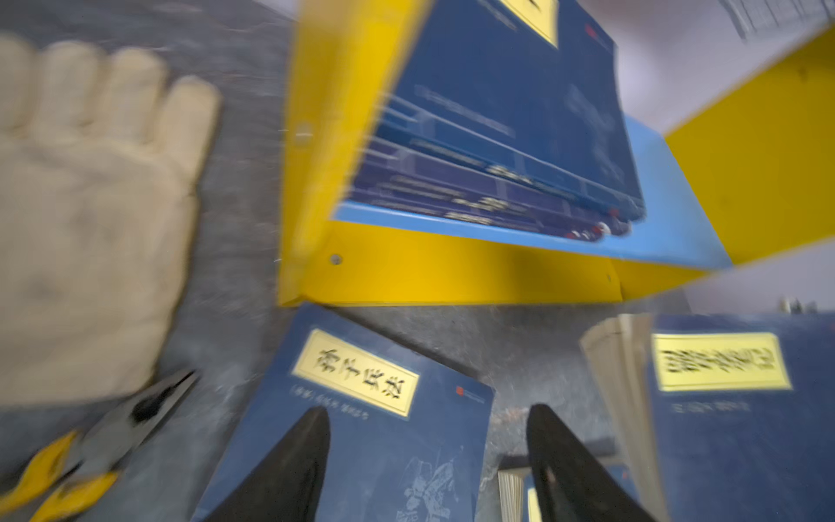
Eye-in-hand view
[request] For someone behind the camera facing the same way, is the cream glove on their right-hand side? Answer in JSON.
[reply] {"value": "no"}
[request] Facing the camera, which way do I nudge the top navy book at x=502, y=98 so it gets nearer the cream glove, my right or left? Answer in JSON.
[reply] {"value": "right"}
